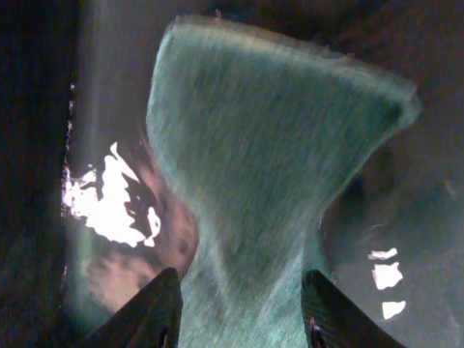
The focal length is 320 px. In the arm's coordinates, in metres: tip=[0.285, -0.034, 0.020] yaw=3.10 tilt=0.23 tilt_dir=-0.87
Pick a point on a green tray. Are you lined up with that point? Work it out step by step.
Green tray: at (17, 145)
Spot straight below the gripper: (248, 246)
Error right in the image ≈ -0.070 m
Error up in the image ≈ 0.040 m
Image right, in the arm's axes = (cos(yaw), sin(yaw)) = (cos(3.10), sin(3.10)) = (-0.999, 0.042)
Image up, in the arm's axes = (-sin(yaw), cos(yaw)) = (-0.042, -0.999)
Move = error right × image right + error up × image up = -0.070 × (-0.999, 0.042) + 0.040 × (-0.042, -0.999) = (0.068, -0.043) m
Goal = tip + move = (0.285, -0.034) + (0.068, -0.043) = (0.353, -0.077) m
Distance to move = √(0.068² + (-0.043)²) = 0.080 m
Lined up (within 0.02 m)? 0.080 ≥ 0.02, so no
